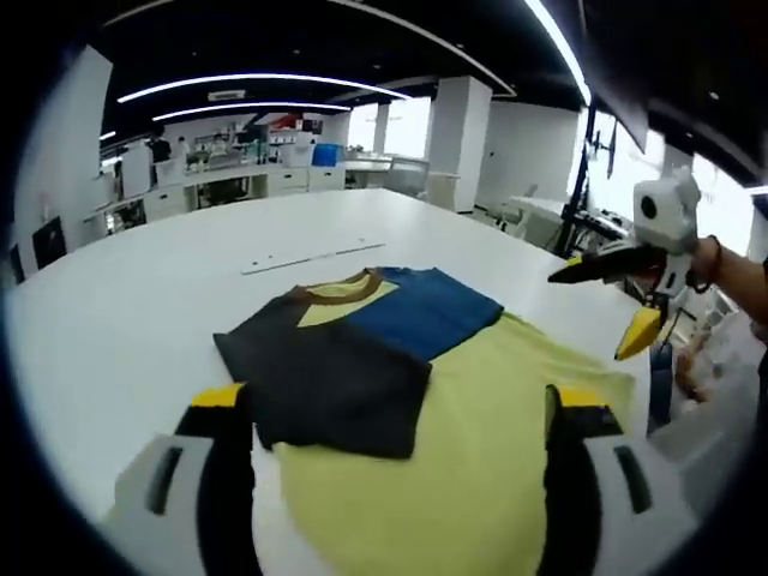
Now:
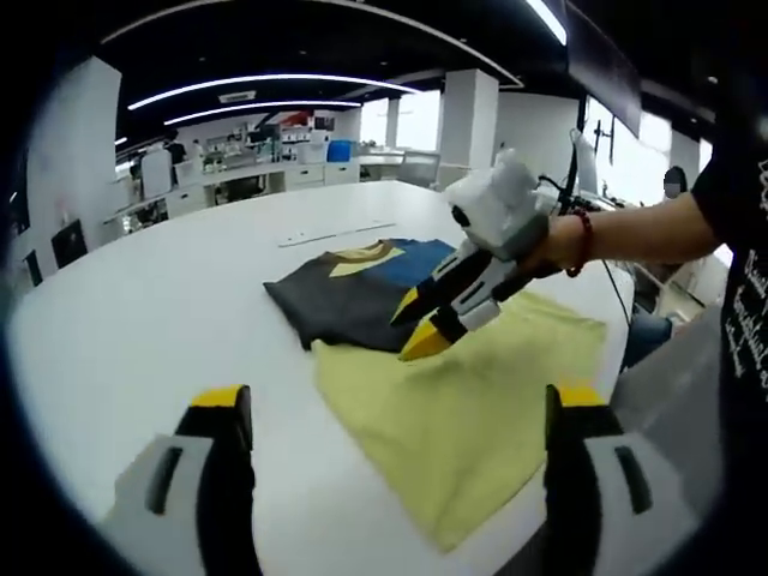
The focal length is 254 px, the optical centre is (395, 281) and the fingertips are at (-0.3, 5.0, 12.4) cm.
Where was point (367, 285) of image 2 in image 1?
[348, 342]
